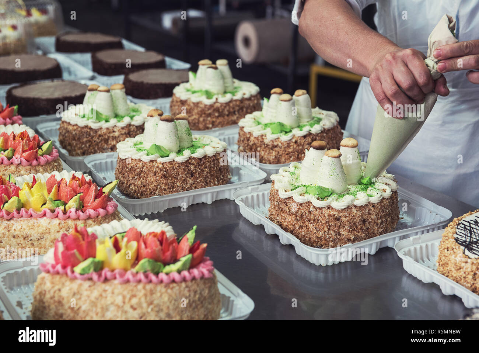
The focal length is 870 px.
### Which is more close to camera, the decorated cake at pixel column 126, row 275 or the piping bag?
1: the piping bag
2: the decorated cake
2

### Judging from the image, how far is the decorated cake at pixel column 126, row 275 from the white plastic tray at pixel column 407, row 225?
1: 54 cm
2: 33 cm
1

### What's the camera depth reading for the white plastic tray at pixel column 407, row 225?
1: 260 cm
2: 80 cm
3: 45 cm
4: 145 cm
4

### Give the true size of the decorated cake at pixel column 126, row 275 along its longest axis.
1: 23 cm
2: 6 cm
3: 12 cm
1

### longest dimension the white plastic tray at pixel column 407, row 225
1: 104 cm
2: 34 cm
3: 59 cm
2

